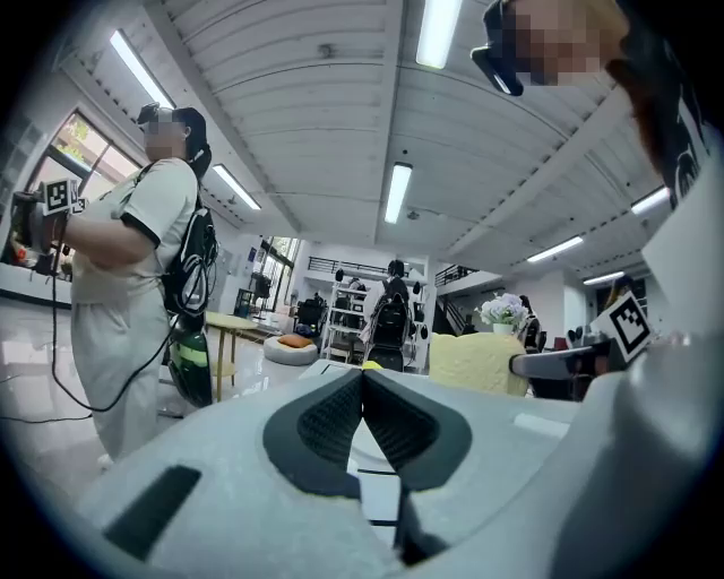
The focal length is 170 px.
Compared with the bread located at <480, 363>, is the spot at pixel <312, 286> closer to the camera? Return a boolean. false
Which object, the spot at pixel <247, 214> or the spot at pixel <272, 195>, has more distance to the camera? spot at pixel <247, 214>
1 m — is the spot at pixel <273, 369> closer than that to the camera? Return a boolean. false
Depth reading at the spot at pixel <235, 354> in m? 2.34
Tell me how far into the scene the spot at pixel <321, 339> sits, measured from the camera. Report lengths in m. 3.41
